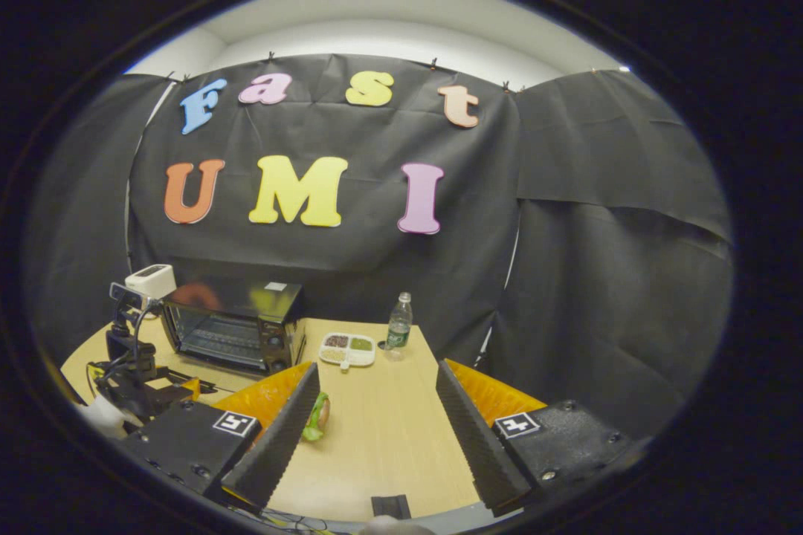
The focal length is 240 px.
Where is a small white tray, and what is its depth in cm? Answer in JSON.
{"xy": [334, 354], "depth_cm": 63.0}
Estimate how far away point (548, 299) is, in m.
0.684
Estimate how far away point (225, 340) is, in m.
0.533
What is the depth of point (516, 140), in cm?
76.3
